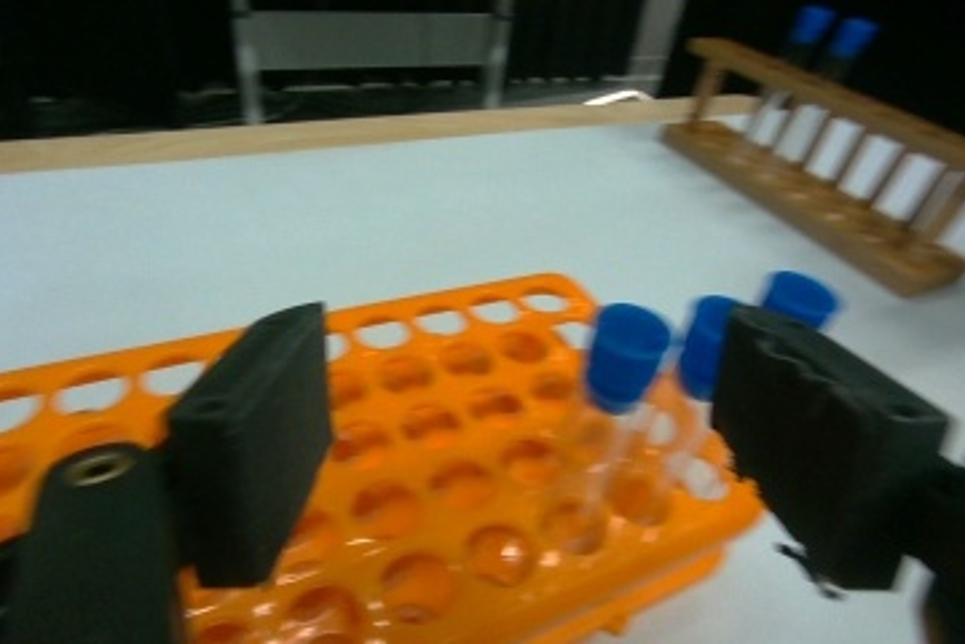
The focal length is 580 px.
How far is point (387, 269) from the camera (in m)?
0.318
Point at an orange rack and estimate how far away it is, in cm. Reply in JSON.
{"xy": [419, 562], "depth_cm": 14.5}
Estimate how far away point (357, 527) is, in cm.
15.0
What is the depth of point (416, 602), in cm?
14.0
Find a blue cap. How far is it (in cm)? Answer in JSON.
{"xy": [633, 331], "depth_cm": 11.4}
